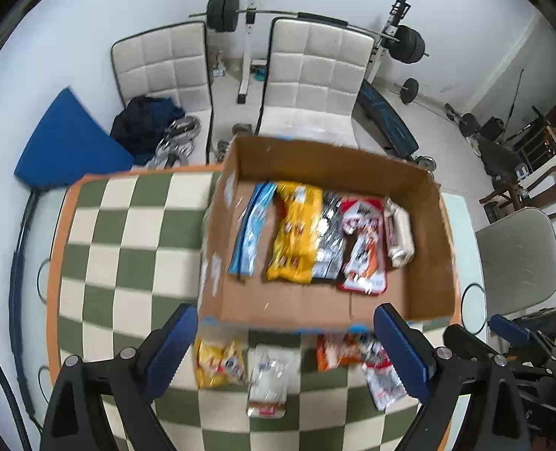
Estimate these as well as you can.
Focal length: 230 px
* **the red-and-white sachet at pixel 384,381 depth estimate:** 298 mm.
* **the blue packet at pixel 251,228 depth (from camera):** 347 mm.
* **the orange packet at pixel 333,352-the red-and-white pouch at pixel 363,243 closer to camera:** The orange packet.
